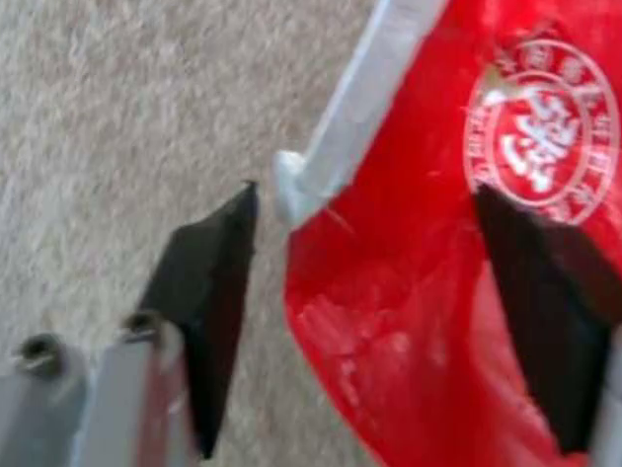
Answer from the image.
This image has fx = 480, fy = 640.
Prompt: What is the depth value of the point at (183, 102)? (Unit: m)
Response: about 0.188 meters

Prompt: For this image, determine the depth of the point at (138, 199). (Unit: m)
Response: about 0.193 meters

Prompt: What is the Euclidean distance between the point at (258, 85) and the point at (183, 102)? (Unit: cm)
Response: about 3.4 centimeters

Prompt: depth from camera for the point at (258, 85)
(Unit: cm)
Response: about 17.4 centimeters

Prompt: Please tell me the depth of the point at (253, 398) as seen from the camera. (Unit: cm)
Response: about 16.2 centimeters

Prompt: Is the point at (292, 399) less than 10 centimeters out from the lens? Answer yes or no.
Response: no

